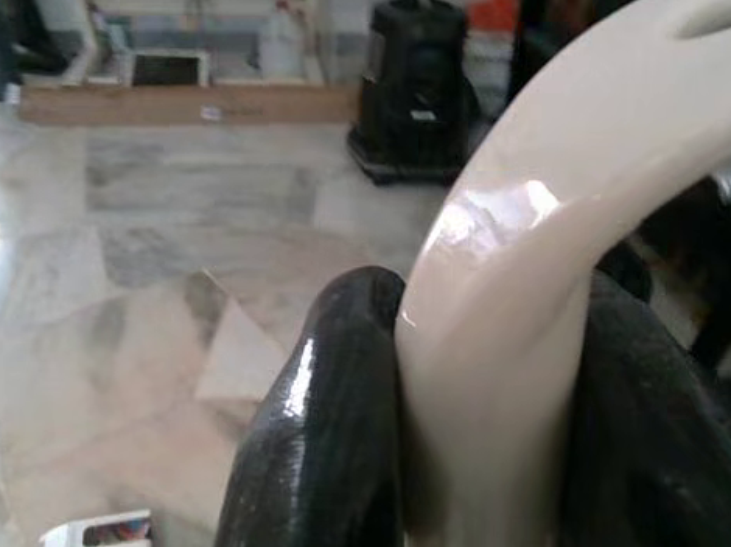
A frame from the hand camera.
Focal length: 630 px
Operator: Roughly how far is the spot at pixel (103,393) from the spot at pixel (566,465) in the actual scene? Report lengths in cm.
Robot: Between the spot at pixel (103,393) and the spot at pixel (566,465), the distance is 105.8 cm.
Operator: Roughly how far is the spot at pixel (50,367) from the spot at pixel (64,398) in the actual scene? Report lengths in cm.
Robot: Between the spot at pixel (50,367) and the spot at pixel (64,398), the distance is 8.0 cm.
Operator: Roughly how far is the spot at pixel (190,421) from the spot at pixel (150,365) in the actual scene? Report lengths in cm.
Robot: Between the spot at pixel (190,421) and the spot at pixel (150,365), the distance is 14.8 cm.
